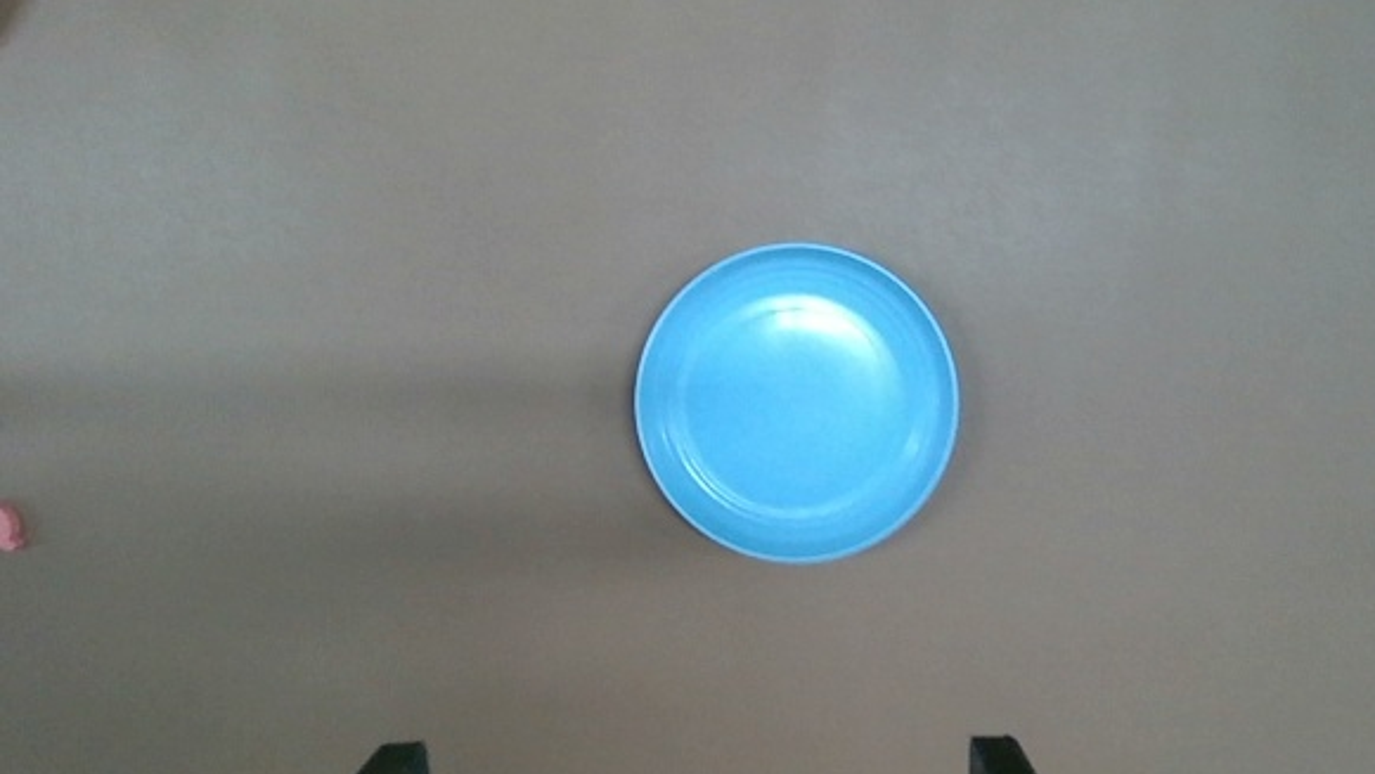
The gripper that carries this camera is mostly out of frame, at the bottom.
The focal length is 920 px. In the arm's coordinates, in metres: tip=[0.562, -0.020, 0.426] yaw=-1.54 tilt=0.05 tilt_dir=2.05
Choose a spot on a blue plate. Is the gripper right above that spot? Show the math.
Blue plate: at (796, 379)
Where the gripper would land: (772, 418)
Offset right in the image ~ 0.015 m
Offset up in the image ~ 0.025 m
Image right, in the arm's axes = (cos(yaw), sin(yaw)) = (cos(-1.54), sin(-1.54)) = (0.031, -1.000)
Image up, in the arm's axes = (-sin(yaw), cos(yaw)) = (1.000, 0.031)
Move = offset right * image right + offset up * image up = 0.015 * (0.031, -1.000) + 0.025 * (1.000, 0.031) = (0.025, -0.014) m
Goal = tip + move = (0.562, -0.020) + (0.025, -0.014) = (0.587, -0.034) m
Distance to move = sqrt(0.025**2 + (-0.014)**2) = 0.029 m
Lined up (within 0.02 m)? 0.029 >= 0.02, so no
